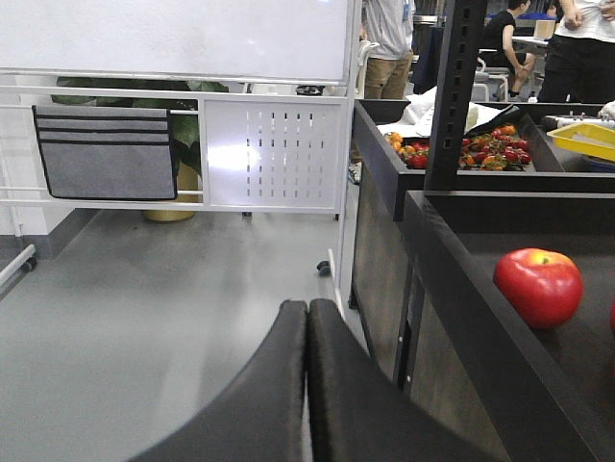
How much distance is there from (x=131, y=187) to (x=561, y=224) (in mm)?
1224

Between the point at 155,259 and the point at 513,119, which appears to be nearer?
the point at 513,119

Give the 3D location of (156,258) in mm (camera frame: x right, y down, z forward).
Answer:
(-653, 182, 2076)

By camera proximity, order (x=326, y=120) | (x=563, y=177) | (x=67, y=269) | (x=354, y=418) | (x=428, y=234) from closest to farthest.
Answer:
(x=354, y=418) < (x=428, y=234) < (x=563, y=177) < (x=326, y=120) < (x=67, y=269)

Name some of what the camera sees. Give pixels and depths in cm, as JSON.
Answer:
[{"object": "red apple", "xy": [539, 285], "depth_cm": 57.1}]

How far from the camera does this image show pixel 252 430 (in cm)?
6.5

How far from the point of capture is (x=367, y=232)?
57.89 inches

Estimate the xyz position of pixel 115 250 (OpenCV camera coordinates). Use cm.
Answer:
(-84.5, 15.2, 212.2)

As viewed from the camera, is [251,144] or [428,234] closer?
[428,234]

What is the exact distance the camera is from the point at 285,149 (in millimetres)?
1504

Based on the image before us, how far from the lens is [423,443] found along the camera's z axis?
6.2 cm

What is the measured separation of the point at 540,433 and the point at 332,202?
3.946 feet

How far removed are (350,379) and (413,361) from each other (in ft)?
3.037

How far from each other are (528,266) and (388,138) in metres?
0.736

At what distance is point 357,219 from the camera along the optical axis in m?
1.642

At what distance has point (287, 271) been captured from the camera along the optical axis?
6.647 feet

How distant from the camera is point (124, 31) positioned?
134.5 centimetres

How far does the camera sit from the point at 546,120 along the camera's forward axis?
4.635 feet
